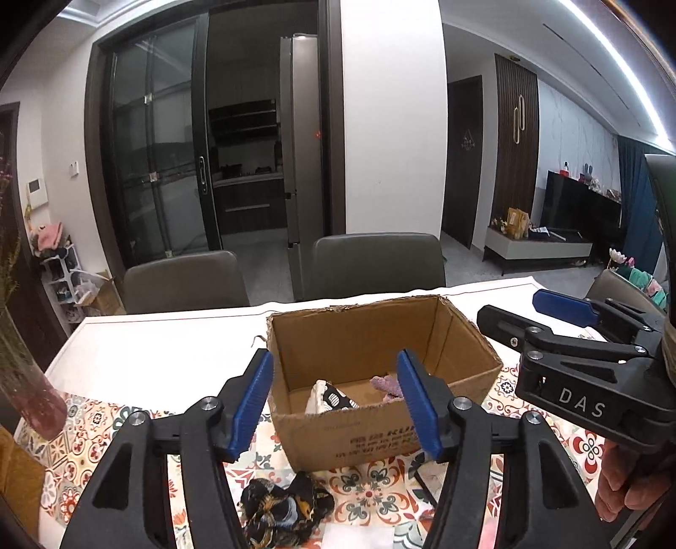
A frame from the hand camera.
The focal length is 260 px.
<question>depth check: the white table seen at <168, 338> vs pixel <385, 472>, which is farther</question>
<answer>The white table seen at <168, 338>.</answer>
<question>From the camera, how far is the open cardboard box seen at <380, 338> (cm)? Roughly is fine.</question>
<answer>35 centimetres.</answer>
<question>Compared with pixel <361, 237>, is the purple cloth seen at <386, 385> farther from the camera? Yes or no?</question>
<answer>No.</answer>
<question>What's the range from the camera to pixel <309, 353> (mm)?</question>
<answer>342 millimetres.</answer>
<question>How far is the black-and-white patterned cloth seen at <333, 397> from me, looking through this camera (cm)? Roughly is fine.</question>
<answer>31 centimetres.</answer>
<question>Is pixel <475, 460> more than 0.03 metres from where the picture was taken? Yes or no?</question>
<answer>Yes.</answer>
